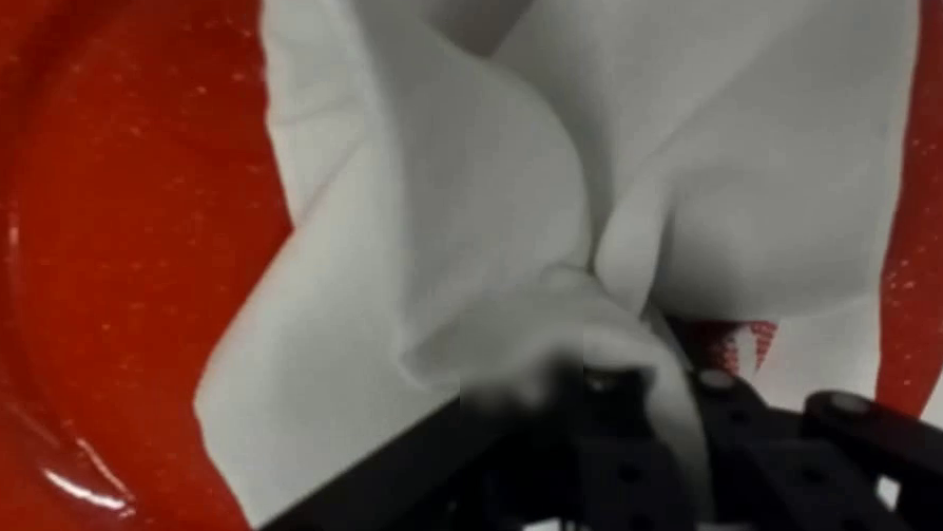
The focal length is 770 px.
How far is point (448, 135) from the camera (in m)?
0.158
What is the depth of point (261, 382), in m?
0.173
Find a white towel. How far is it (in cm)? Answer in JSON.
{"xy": [589, 59], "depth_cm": 16.1}
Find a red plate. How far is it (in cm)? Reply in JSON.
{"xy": [40, 223], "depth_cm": 18.2}
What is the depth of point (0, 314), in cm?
18.6
